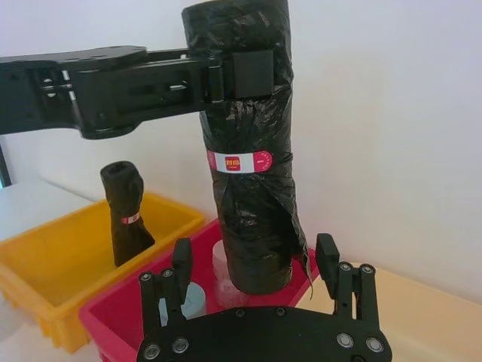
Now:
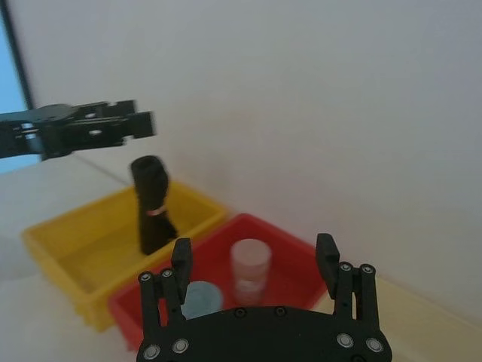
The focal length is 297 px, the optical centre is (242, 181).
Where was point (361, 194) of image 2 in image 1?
[337, 183]
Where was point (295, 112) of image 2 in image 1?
hidden
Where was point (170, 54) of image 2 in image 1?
hidden
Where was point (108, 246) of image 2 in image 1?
[79, 263]
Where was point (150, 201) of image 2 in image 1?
[124, 208]
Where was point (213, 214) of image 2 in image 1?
[190, 220]
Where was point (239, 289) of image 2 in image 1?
[223, 291]
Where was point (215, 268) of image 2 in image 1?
[196, 275]
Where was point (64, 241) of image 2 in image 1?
[28, 260]
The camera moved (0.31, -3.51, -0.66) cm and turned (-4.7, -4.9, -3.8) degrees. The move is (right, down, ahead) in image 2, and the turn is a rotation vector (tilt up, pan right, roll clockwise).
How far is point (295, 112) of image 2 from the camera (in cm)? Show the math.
Same point in image 1: hidden, so can't triangulate
Depth ≈ 37.3 cm
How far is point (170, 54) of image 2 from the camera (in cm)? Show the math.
Same point in image 1: hidden, so can't triangulate
Depth ≈ 45.5 cm
